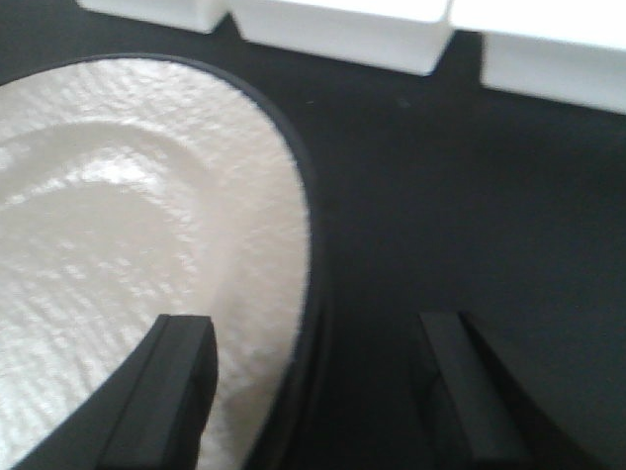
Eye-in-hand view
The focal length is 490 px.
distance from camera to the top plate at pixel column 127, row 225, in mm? about 198 mm
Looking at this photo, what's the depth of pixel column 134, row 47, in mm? about 360 mm
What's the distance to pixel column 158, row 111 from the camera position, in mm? about 203 mm
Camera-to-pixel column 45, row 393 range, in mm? about 169 mm
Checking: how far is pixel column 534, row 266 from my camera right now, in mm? about 217 mm
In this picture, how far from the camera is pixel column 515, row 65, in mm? about 225 mm
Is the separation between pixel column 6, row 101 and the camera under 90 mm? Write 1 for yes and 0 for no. 0
